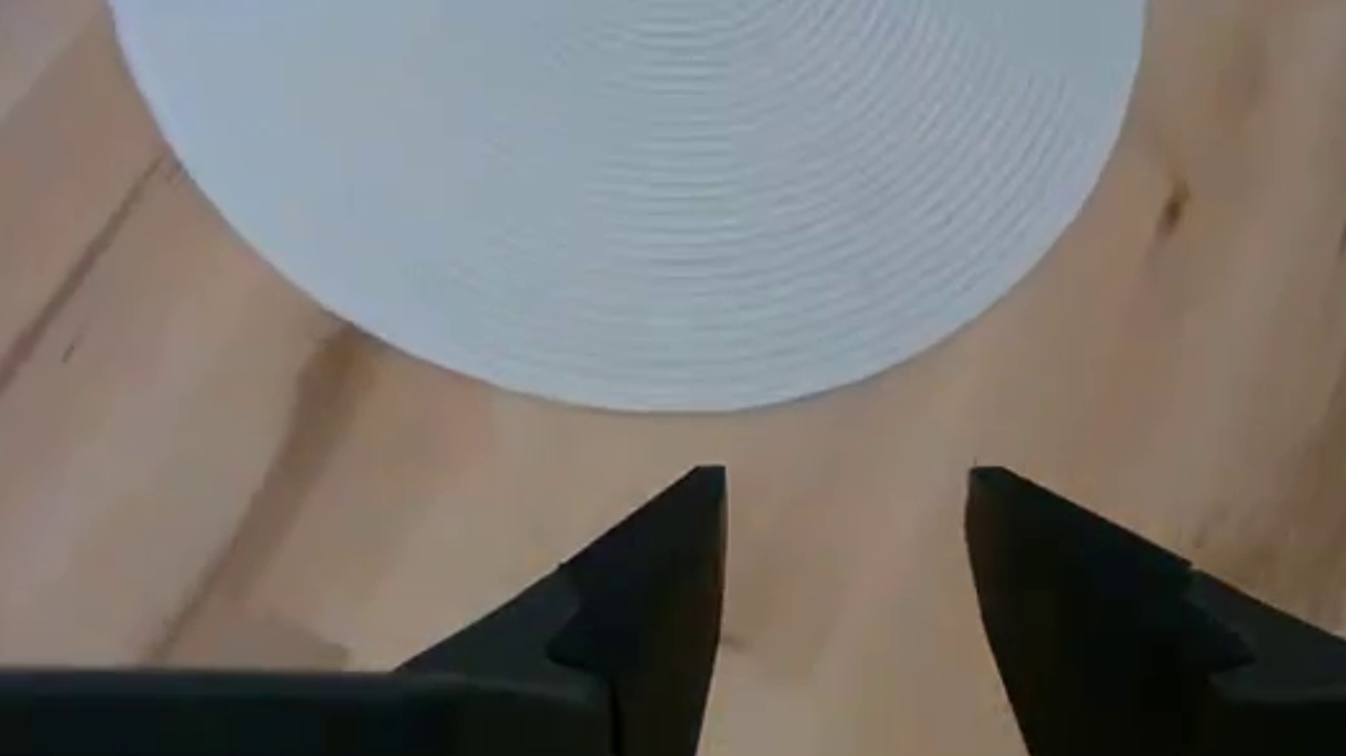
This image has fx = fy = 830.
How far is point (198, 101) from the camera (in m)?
0.263
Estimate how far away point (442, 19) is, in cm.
28.1
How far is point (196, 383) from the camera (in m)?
0.248
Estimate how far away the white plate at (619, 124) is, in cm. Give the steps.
Actual size ≈ 31.5 cm
Opposite edges: (175, 152), (1108, 152)
Size in pixels = 1108 - 175 = 933 px
Depth = focal length · actual size / size in pixels = 830 · 31.5 / 933 = 28.0 cm
